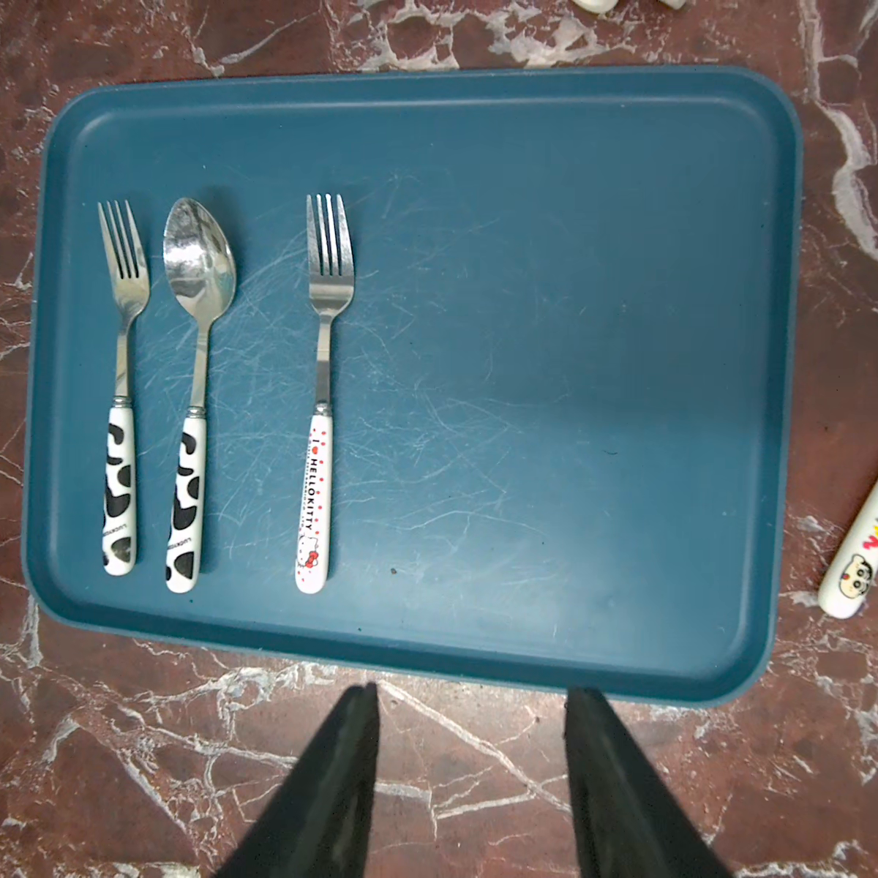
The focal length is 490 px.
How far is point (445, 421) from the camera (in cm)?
24.3
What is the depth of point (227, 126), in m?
0.262
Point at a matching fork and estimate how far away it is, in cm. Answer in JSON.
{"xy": [126, 260], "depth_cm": 26.4}
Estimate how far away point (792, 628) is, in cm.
23.0
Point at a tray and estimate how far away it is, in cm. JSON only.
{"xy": [565, 327], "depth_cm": 23.6}
